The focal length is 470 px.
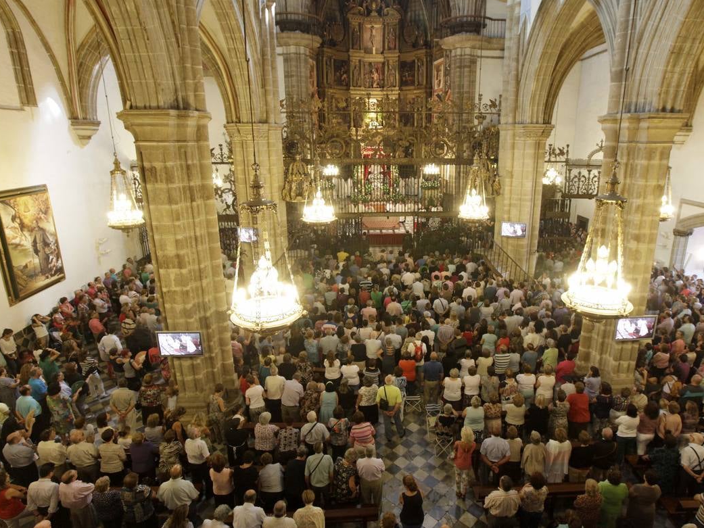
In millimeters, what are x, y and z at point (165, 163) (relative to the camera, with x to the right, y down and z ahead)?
(-2372, -1301, 6285)

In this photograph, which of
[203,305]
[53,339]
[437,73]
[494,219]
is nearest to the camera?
[203,305]

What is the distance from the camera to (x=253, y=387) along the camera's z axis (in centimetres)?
673

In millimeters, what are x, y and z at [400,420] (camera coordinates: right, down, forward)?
(744, 2350, 7180)

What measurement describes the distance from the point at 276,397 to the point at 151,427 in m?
1.65

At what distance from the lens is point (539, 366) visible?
756cm

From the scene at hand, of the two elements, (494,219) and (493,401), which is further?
(494,219)

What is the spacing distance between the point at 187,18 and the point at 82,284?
9.08 metres

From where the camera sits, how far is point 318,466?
538cm

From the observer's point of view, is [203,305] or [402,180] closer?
[203,305]

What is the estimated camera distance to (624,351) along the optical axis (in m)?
7.38

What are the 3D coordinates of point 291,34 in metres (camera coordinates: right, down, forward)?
(-2.20, -8.60, 17.72)

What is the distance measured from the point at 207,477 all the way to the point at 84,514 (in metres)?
1.27

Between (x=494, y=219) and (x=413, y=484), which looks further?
(x=494, y=219)

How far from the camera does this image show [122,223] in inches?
379

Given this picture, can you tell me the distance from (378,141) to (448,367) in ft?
24.9

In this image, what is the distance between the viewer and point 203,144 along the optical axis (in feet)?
22.1

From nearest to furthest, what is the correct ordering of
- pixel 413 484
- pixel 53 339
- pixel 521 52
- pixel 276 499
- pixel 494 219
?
pixel 413 484
pixel 276 499
pixel 53 339
pixel 521 52
pixel 494 219

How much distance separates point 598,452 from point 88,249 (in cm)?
1296

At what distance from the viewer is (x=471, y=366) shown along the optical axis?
6.61 metres

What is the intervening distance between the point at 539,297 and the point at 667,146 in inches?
170

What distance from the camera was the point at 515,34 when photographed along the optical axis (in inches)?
475

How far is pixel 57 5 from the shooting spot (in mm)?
11122
